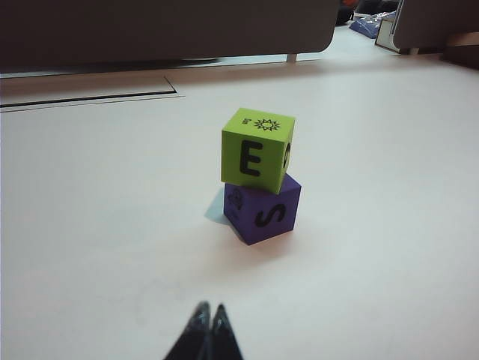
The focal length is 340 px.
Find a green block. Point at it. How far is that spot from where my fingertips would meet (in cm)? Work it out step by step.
Where the fingertips would meet: at (212, 317), depth ≈ 9.5 cm
Green block: at (257, 157), depth ≈ 26.9 cm
Forward = object depth - fingertip depth = 26.9 - 9.5 = 17.4 cm
Right of the fingertips ≈ 1.9 cm
Down from the fingertips ≈ -5.7 cm
Straight-line distance = √(forward² + right² + down²) = √(17.4² + 1.9² + (-5.7)²) = 18.4 cm
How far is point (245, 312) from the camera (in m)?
0.249
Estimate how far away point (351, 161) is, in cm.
44.3
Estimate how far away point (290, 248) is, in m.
0.305
